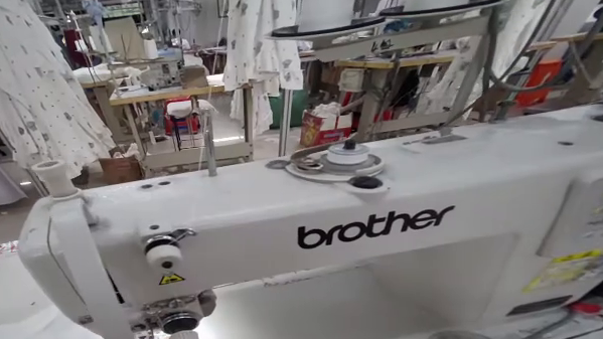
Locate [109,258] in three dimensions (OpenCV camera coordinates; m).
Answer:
(-0.089, 0.052, 0.125)

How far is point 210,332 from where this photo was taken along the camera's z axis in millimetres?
262

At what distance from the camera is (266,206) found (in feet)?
0.540

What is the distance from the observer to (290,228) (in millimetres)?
165

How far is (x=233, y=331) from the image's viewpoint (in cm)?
27.1

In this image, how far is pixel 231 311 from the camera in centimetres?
29.4

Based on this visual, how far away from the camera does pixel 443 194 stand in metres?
0.201

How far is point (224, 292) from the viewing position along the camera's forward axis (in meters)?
0.323

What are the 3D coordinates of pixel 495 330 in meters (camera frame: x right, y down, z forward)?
(0.181, 0.200, 0.319)

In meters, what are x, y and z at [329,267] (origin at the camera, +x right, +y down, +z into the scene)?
(0.039, 0.158, 0.394)

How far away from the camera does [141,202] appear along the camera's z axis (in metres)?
0.154

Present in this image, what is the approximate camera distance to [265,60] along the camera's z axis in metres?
1.836

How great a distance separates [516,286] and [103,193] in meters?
0.335
